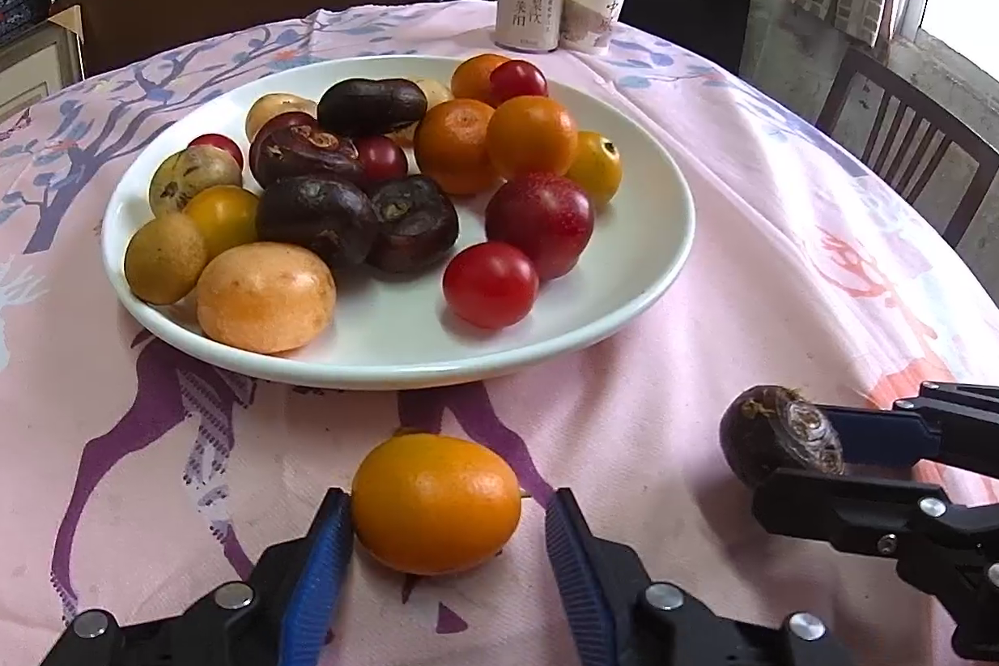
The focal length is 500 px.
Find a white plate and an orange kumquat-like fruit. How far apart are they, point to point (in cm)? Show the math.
White plate: pixel (651, 283), depth: about 14.8 cm
Orange kumquat-like fruit: pixel (436, 502), depth: about 10.6 cm
Offset across the image: about 8.8 cm
Depth offset = 14.8 - 10.6 = 4.2 cm
Straight-line distance = sqrt(offset across the image^2 + depth offset^2) = sqrt(8.8^2 + 4.2^2) = 9.8 cm
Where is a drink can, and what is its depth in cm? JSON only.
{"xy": [529, 17], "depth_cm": 38.0}
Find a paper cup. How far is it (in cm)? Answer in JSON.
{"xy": [592, 22], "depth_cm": 39.0}
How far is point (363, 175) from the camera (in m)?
0.166
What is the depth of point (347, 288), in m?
0.178
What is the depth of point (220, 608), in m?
0.072
